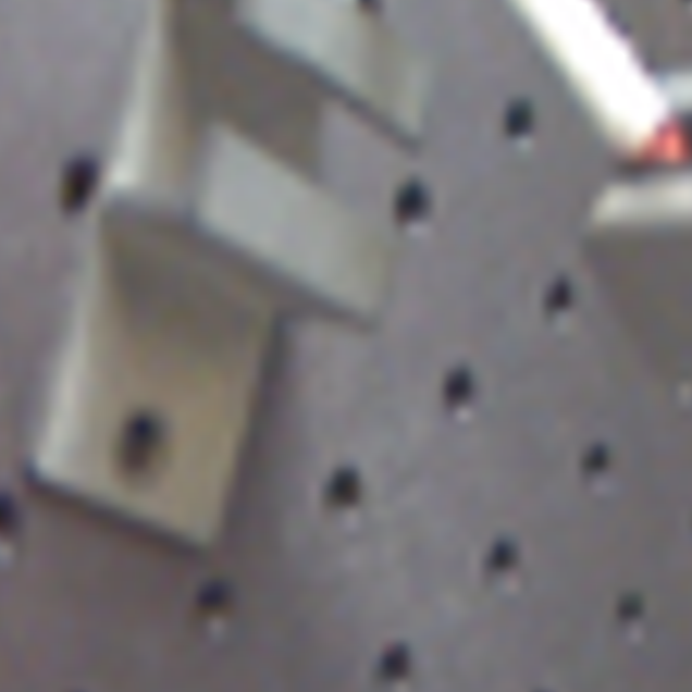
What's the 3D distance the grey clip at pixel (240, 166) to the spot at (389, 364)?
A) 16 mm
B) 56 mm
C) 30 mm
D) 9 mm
B
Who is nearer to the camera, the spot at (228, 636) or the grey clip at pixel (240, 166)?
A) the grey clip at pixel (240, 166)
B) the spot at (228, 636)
A
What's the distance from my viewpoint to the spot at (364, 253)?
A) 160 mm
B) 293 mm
A
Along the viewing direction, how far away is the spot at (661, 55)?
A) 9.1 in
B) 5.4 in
A
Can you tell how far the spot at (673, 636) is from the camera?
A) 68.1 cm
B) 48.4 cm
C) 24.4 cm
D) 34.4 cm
C
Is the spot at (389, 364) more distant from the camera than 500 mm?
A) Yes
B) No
B
